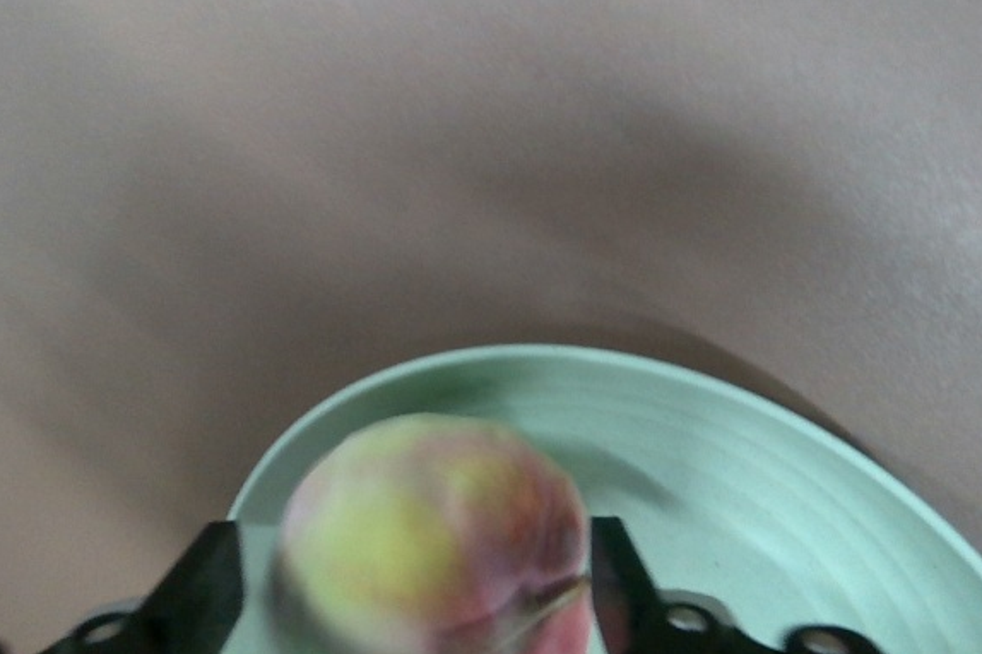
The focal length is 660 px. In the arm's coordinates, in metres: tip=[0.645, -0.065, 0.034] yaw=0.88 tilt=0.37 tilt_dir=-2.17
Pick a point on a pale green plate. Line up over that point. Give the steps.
Pale green plate: pixel (750, 509)
Going straight down, the gripper lands at: (415, 538)
Gap right in the image ≈ 0.077 m
Gap up in the image ≈ 0.008 m
Image right, in the arm's axes = (cos(yaw), sin(yaw)) = (cos(0.88), sin(0.88)) = (0.637, 0.771)
Image up, in the arm's axes = (-sin(yaw), cos(yaw)) = (-0.771, 0.637)
Move = gap right · image right + gap up · image up = 0.077 · (0.637, 0.771) + 0.008 · (-0.771, 0.637) = (0.043, 0.064) m
Target = tip + move = (0.645, -0.065) + (0.043, 0.064) = (0.688, -0.001) m
Distance to move = √(0.043² + 0.064²) = 0.077 m
Lined up to begin with (within 0.02 m)? 0.077 ≥ 0.02, so no
